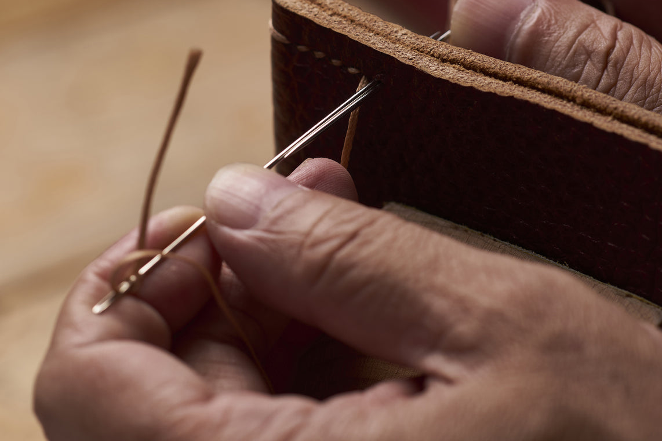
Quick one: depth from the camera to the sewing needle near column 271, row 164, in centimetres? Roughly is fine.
18
